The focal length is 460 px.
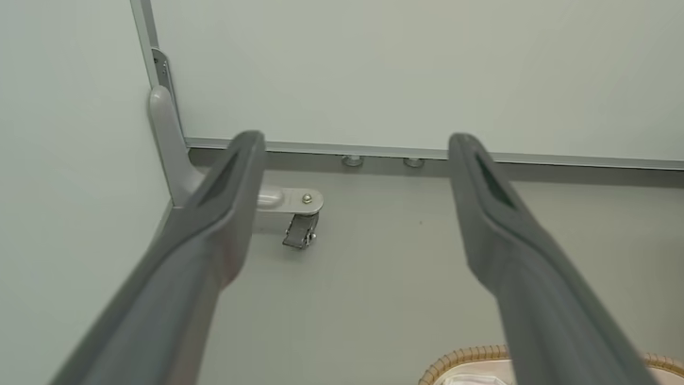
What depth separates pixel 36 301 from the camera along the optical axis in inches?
14.56

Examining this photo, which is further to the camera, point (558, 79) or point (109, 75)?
point (558, 79)

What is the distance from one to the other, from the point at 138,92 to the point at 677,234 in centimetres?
82.7

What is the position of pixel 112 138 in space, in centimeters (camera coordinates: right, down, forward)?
(-23.0, -5.5, 45.9)

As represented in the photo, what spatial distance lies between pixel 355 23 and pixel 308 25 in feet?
0.204

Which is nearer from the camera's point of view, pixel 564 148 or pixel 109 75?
pixel 109 75

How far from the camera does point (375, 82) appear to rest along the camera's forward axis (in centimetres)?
65.5

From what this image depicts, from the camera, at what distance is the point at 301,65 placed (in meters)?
0.635

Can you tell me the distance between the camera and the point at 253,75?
649mm

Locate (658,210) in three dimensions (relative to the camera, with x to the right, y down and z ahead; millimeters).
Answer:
(541, 31, 781)

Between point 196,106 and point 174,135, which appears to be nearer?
point 174,135

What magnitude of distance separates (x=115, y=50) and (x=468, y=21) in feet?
1.416

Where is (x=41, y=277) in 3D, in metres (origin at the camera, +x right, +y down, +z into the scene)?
(-0.237, 0.067, 0.375)

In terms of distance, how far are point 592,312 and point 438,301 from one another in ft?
1.976

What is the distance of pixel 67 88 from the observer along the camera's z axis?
37.1 cm

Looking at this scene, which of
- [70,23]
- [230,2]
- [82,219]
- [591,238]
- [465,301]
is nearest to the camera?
[70,23]

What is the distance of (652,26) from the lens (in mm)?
591

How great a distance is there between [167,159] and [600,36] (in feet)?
1.979

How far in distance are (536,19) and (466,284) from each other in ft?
1.233

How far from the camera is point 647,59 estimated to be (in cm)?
62.7

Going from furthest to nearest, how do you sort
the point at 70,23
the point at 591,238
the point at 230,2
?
the point at 591,238 > the point at 230,2 > the point at 70,23

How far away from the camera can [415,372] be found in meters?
0.580

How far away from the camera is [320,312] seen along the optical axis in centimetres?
62.9
